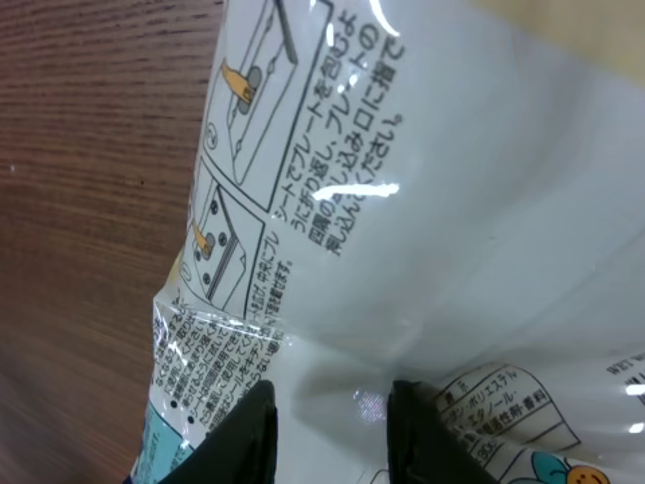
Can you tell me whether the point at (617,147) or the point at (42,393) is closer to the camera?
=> The point at (617,147)
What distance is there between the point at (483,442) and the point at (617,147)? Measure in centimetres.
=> 6.2 cm
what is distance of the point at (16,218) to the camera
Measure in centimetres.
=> 18.2 cm
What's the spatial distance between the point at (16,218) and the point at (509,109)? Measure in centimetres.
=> 19.4 cm
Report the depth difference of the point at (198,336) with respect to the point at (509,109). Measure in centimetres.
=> 5.2 cm
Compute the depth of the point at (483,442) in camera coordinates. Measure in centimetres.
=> 8.9 cm
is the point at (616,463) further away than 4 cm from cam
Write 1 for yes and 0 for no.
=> 1
